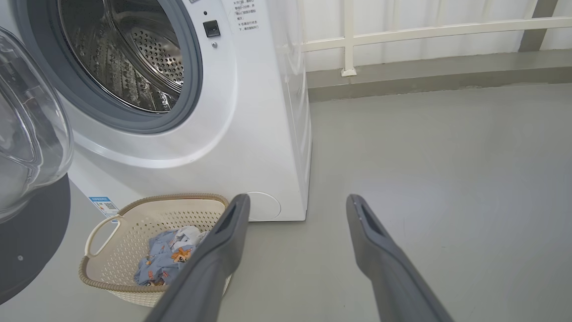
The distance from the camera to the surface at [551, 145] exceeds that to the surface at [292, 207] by 11.5 centimetres.
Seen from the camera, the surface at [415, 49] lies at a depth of 108.0 centimetres.
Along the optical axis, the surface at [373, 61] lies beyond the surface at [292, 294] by 66.7 centimetres.
